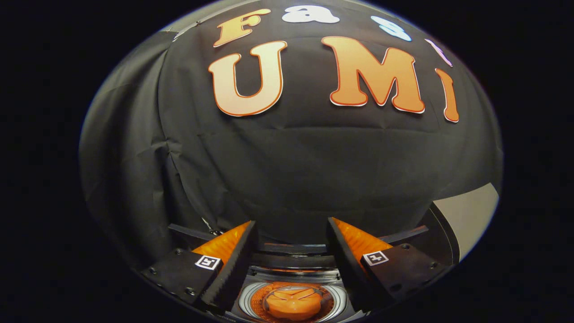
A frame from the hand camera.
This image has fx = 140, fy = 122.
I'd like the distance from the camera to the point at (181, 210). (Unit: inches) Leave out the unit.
21.9
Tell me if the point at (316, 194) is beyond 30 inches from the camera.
No.
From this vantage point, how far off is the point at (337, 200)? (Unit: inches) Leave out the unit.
22.3
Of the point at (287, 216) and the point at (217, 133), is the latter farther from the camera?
No.
